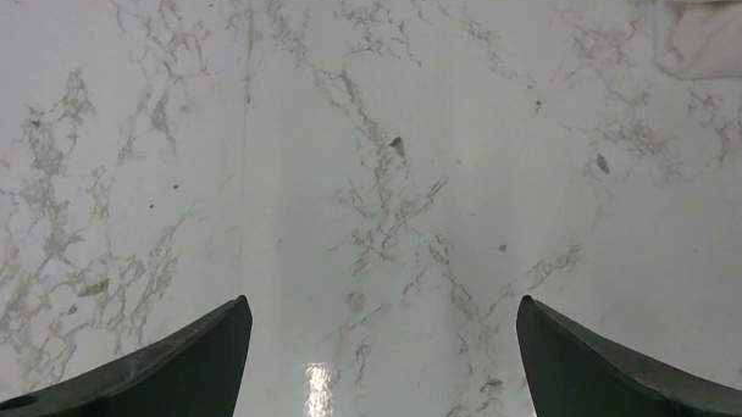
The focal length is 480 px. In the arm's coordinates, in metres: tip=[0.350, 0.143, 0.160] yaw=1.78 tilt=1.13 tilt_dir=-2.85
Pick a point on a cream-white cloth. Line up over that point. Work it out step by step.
Cream-white cloth: at (723, 24)
Going straight down, the gripper lands at: (429, 341)
Offset right in the picture ≈ 0.176 m
Offset up in the picture ≈ 0.171 m
Picture right, in the arm's axes = (cos(yaw), sin(yaw)) = (cos(1.78), sin(1.78)) = (-0.208, 0.978)
Picture up, in the arm's axes = (-sin(yaw), cos(yaw)) = (-0.978, -0.208)
Move = offset right × picture right + offset up × picture up = 0.176 × (-0.208, 0.978) + 0.171 × (-0.978, -0.208) = (-0.204, 0.137) m
New position = tip + move = (0.350, 0.143) + (-0.204, 0.137) = (0.146, 0.280) m
Distance to move = √((-0.204)² + 0.137²) = 0.246 m
Lined up before the move (within 0.02 m)? 0.246 ≥ 0.02, so no
